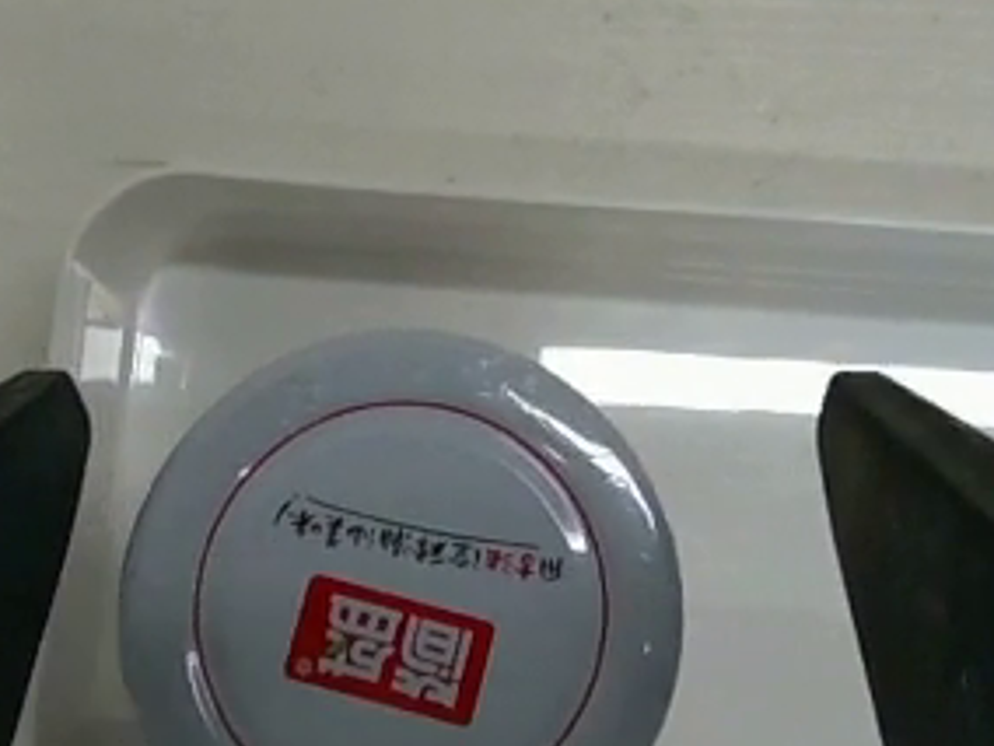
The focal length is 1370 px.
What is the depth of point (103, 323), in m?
0.23
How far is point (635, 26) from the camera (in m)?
0.27
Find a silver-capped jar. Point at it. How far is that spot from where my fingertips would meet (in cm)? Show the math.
Where the fingertips would meet: at (445, 406), depth ≈ 14.9 cm
Silver-capped jar: at (400, 614), depth ≈ 14.6 cm
Ahead = object depth - fingertip depth = 14.6 - 14.9 = -0.3 cm
Right of the fingertips ≈ -0.5 cm
Down from the fingertips ≈ 2.2 cm
Distance = sqrt(ahead^2 + right^2 + down^2) = sqrt((-0.3)^2 + (-0.5)^2 + 2.2^2) = 2.3 cm
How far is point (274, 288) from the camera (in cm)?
25.0
